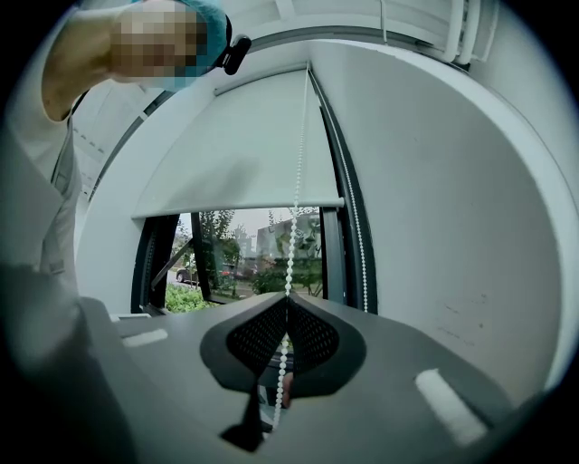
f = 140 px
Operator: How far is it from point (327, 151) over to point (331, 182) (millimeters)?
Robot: Around 106 mm, point to point.
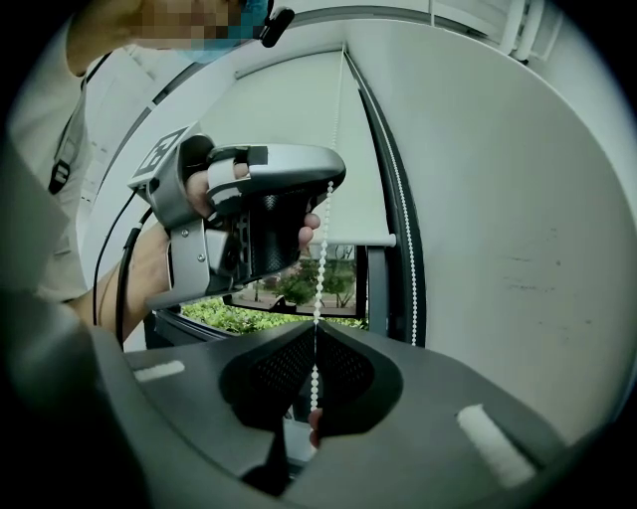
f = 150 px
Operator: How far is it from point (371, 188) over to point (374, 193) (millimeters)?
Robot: Around 13 mm, point to point.
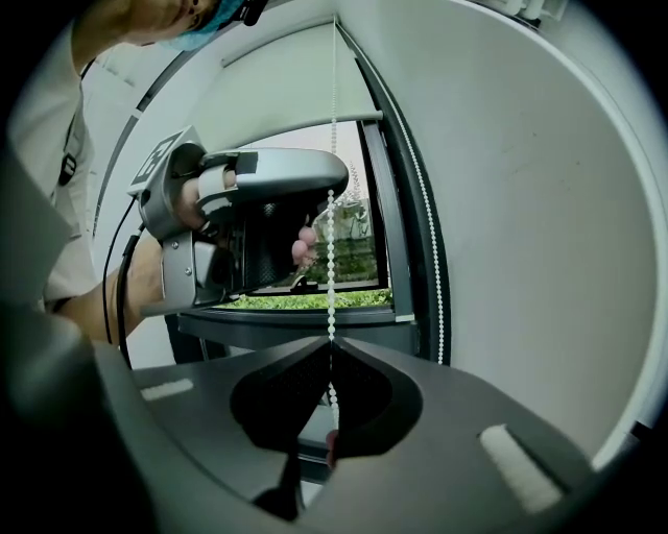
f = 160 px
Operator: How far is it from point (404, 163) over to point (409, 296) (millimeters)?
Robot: Around 229 mm, point to point.
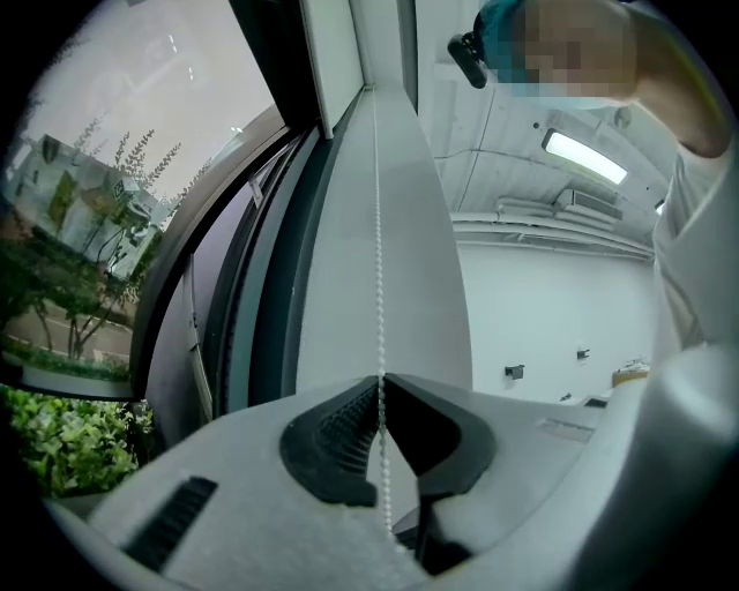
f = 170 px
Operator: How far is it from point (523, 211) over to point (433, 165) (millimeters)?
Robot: Around 1863 mm, point to point.
